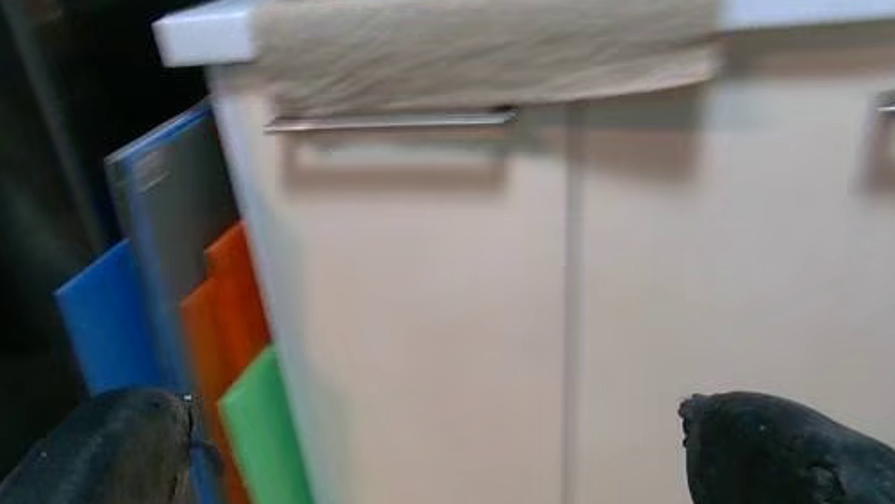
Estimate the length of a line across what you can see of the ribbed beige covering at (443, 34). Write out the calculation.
Actual size ≈ 30.8 cm
Edges: (259, 57), (718, 0)
Apparent size = √((718 - 259)² + (57 - 0)²) = 463 px
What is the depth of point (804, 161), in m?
0.47
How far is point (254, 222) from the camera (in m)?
0.65
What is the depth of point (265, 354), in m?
0.72
